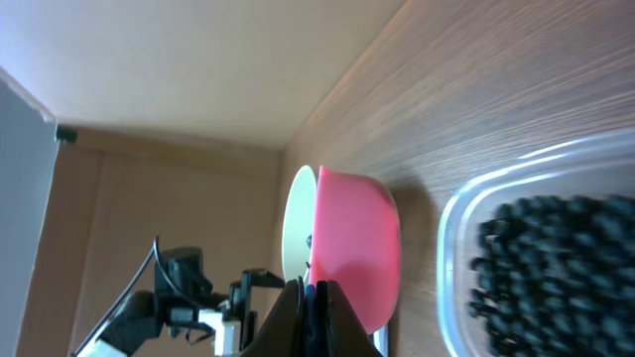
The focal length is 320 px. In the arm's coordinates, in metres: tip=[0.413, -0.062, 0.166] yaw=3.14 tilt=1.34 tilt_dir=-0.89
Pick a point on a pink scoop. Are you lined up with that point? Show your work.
Pink scoop: at (355, 248)
Where the gripper would land, going straight down: (618, 306)
Error right in the image ≈ -0.012 m
Error up in the image ≈ 0.018 m
Image right, in the arm's axes = (cos(yaw), sin(yaw)) = (cos(3.14), sin(3.14)) = (-1.000, 0.002)
Image up, in the arm's axes = (-sin(yaw), cos(yaw)) = (-0.002, -1.000)
Move = error right × image right + error up × image up = -0.012 × (-1.000, 0.002) + 0.018 × (-0.002, -1.000) = (0.012, -0.018) m
Target = tip + move = (0.413, -0.062) + (0.012, -0.018) = (0.425, -0.080) m
Length of the move = √(0.012² + (-0.018)²) = 0.022 m
Lined up (within 0.02 m)? 0.022 ≥ 0.02, so no
